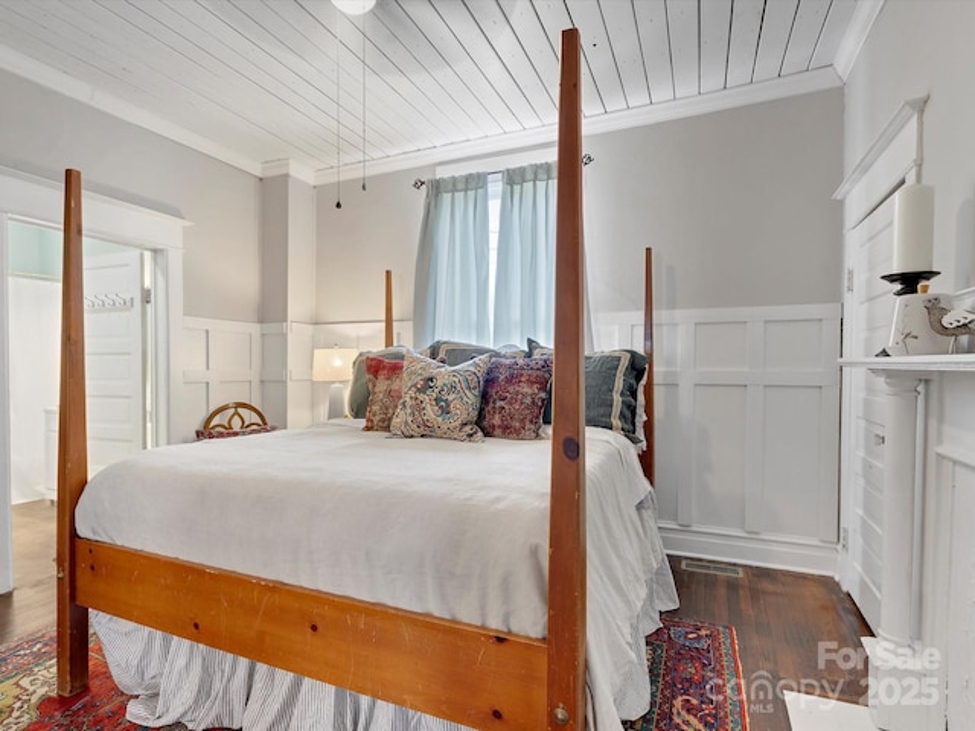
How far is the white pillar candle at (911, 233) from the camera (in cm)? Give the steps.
Endpoints: (913, 183), (912, 272)
Physical span ≈ 23.0 cm
Span in pixels = √((913 - 912)² + (272 - 183)²) = 89 px
Focal length ≈ 510 px
Distance = focal length · physical span / span in pixels = 510 · 23.0 / 89 = 131.8 cm
